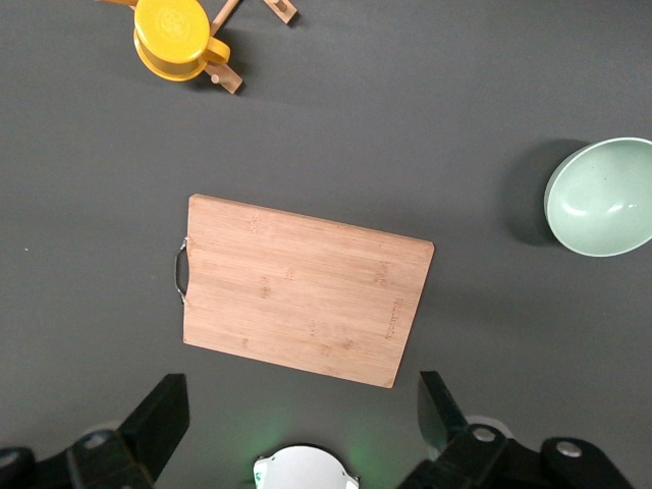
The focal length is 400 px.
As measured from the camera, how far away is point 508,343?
1.855ft

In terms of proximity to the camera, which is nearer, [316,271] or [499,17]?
[499,17]

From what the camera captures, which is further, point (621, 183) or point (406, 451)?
point (406, 451)

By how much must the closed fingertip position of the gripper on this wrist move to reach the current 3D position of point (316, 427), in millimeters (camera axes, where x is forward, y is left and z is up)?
(491, 11, -235)

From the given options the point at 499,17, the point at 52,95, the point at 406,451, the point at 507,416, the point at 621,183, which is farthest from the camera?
the point at 406,451

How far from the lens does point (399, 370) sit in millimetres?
600

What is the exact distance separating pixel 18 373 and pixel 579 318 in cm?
90.7

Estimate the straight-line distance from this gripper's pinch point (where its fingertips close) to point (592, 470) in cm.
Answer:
10.3

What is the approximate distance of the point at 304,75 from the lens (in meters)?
0.472

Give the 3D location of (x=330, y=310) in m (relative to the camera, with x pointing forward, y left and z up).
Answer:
(0.564, -0.002, -0.088)

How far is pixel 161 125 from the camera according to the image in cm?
51.0

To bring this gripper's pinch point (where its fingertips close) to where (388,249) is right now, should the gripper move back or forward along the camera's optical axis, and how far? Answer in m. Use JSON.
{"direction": "forward", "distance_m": 0.360}

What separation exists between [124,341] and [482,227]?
57.3 cm

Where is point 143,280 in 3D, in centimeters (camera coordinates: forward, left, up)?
(59.2, 28.0, -4.8)

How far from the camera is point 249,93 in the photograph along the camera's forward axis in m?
0.485

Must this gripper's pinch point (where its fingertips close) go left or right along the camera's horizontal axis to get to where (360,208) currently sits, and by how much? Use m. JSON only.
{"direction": "right", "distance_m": 0.051}

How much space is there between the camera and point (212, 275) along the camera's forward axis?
0.568 metres

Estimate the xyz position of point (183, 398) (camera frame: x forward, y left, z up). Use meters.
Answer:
(0.146, 0.054, -0.056)

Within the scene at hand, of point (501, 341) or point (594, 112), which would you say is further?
point (501, 341)

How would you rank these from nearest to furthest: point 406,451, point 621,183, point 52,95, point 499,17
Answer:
point 499,17 < point 621,183 < point 52,95 < point 406,451

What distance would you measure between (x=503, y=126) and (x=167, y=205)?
448 millimetres

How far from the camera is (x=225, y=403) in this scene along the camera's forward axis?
0.658m

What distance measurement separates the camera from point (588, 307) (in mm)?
534

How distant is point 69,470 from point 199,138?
471mm

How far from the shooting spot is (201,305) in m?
0.588

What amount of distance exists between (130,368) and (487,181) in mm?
620

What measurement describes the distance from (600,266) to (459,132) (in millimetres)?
259
